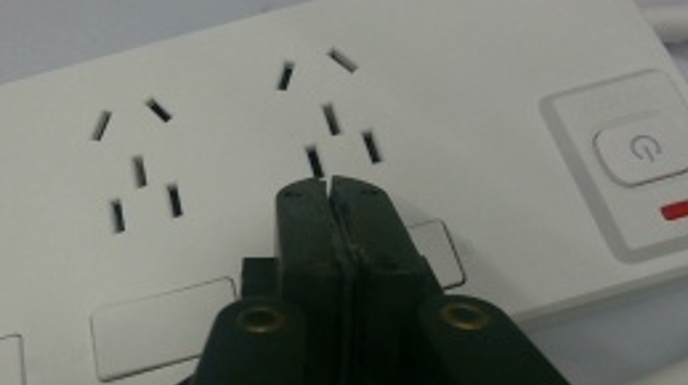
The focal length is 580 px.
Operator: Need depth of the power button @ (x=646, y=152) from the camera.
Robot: Its depth is about 4.6 in.
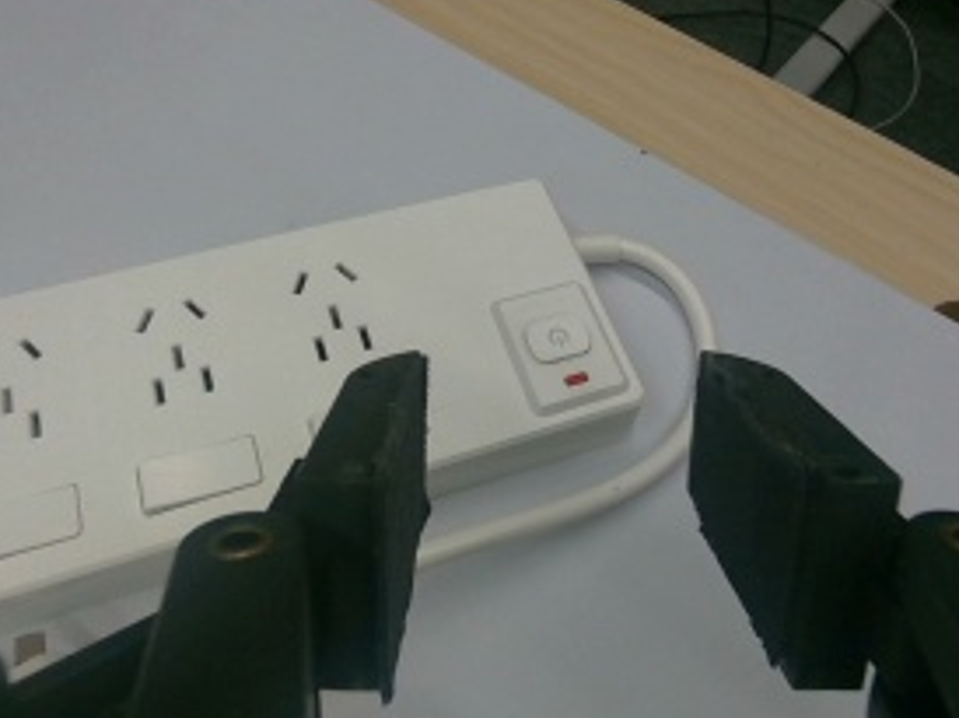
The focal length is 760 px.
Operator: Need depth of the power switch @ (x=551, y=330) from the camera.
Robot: Its depth is about 8.7 in.
